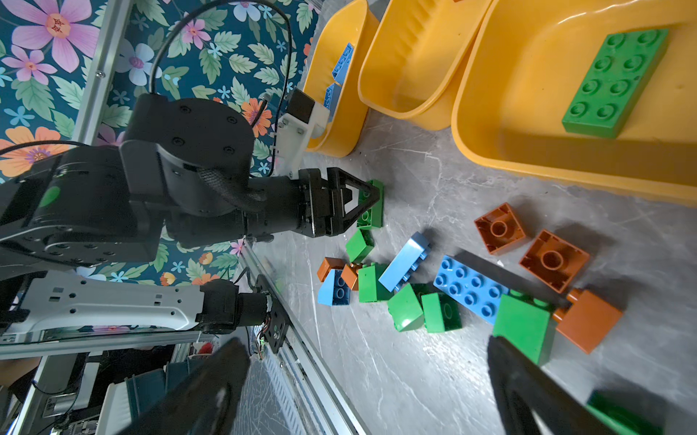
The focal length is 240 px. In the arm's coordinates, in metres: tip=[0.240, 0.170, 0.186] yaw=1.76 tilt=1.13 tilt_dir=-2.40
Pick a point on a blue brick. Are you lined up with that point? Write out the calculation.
Blue brick: at (477, 292)
Where the gripper would land if it went straight down: (516, 333)
Gap right in the picture: about -0.018 m
Gap up in the picture: about 0.031 m
Picture right, in the arm's axes = (cos(yaw), sin(yaw)) = (cos(1.76), sin(1.76)) = (-0.188, 0.982)
Picture up, in the arm's axes = (-sin(yaw), cos(yaw)) = (-0.982, -0.188)
Move = gap right * picture right + gap up * picture up = -0.018 * (-0.188, 0.982) + 0.031 * (-0.982, -0.188) = (-0.027, -0.024) m
Target = tip + move = (0.240, 0.170) + (-0.027, -0.024) = (0.213, 0.146) m
Length of the move = sqrt((-0.027)^2 + (-0.024)^2) = 0.036 m
Lined up (within 0.02 m)? 0.036 >= 0.02, so no
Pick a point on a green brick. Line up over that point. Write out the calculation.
Green brick: at (441, 314)
Where the gripper would land if it went straight down: (516, 333)
Gap right in the picture: about -0.049 m
Gap up in the picture: about 0.015 m
Picture right, in the arm's axes = (cos(yaw), sin(yaw)) = (cos(1.76), sin(1.76)) = (-0.188, 0.982)
Picture up, in the arm's axes = (-sin(yaw), cos(yaw)) = (-0.982, -0.188)
Move = gap right * picture right + gap up * picture up = -0.049 * (-0.188, 0.982) + 0.015 * (-0.982, -0.188) = (-0.006, -0.051) m
Target = tip + move = (0.240, 0.170) + (-0.006, -0.051) = (0.234, 0.119) m
Length of the move = sqrt((-0.006)^2 + (-0.051)^2) = 0.051 m
Lined up already (within 0.02 m)? 0.051 >= 0.02, so no
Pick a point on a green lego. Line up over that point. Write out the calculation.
Green lego: at (618, 76)
Where the gripper would land if it went straight down: (516, 333)
Gap right in the picture: about 0.111 m
Gap up in the picture: about 0.155 m
Picture right, in the arm's axes = (cos(yaw), sin(yaw)) = (cos(1.76), sin(1.76)) = (-0.188, 0.982)
Picture up, in the arm's axes = (-sin(yaw), cos(yaw)) = (-0.982, -0.188)
Move = gap right * picture right + gap up * picture up = 0.111 * (-0.188, 0.982) + 0.155 * (-0.982, -0.188) = (-0.173, 0.080) m
Target = tip + move = (0.240, 0.170) + (-0.173, 0.080) = (0.067, 0.250) m
Length of the move = sqrt((-0.173)^2 + 0.080^2) = 0.191 m
Lined up already (within 0.02 m)? 0.191 >= 0.02, so no
